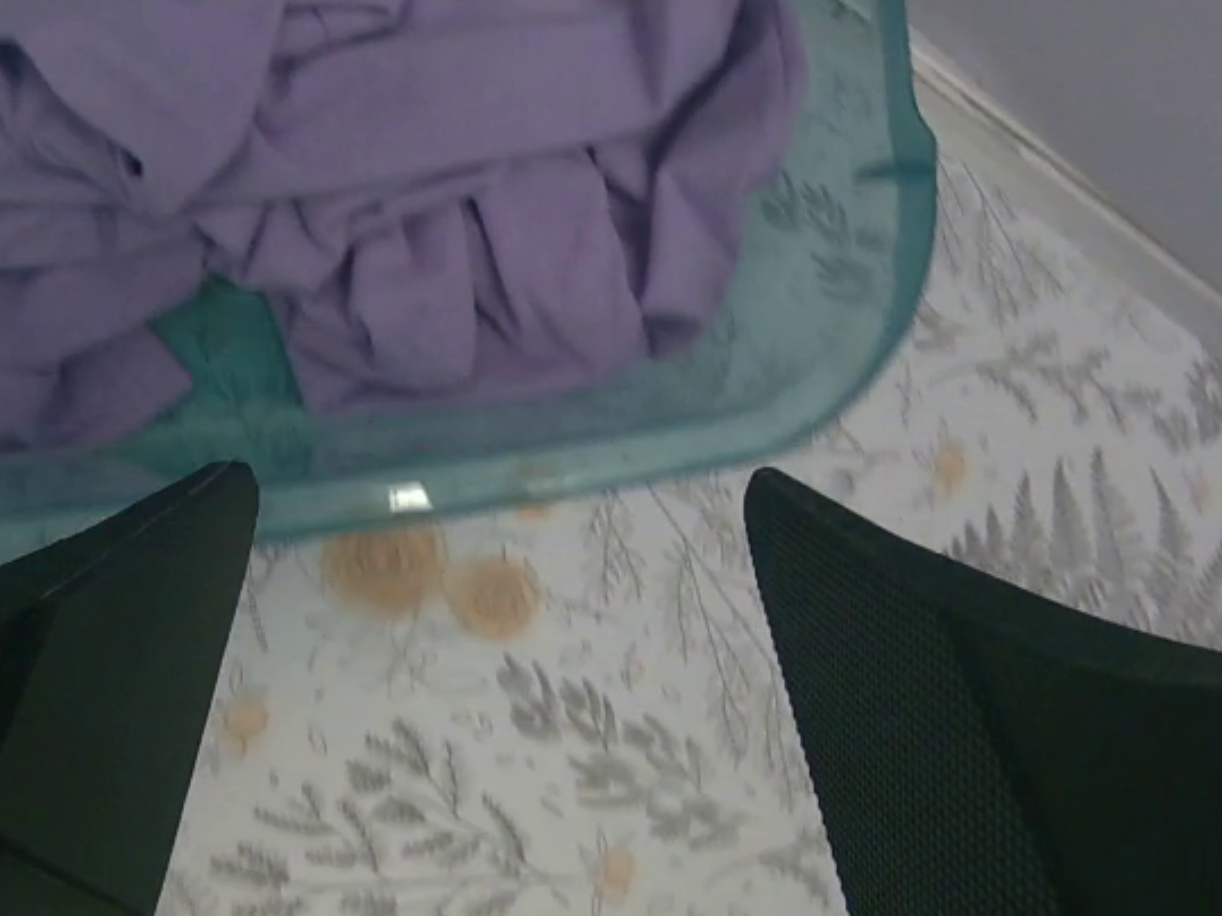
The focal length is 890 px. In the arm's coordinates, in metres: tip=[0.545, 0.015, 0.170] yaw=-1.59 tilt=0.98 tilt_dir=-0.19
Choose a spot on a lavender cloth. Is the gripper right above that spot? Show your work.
Lavender cloth: pixel (470, 112)
Going straight down, the gripper lands at: (425, 477)
Offset right in the image ≈ 0.017 m
Offset up in the image ≈ 0.103 m
Image right, in the arm's axes = (cos(yaw), sin(yaw)) = (cos(-1.59), sin(-1.59)) = (-0.019, -1.000)
Image up, in the arm's axes = (-sin(yaw), cos(yaw)) = (1.000, -0.019)
Move = offset right × image right + offset up × image up = 0.017 × (-0.019, -1.000) + 0.103 × (1.000, -0.019) = (0.103, -0.019) m
New position = tip + move = (0.545, 0.015) + (0.103, -0.019) = (0.648, -0.004) m
Length of the move = √(0.103² + (-0.019)²) = 0.105 m
Lined up (within 0.02 m)? 0.105 ≥ 0.02, so no
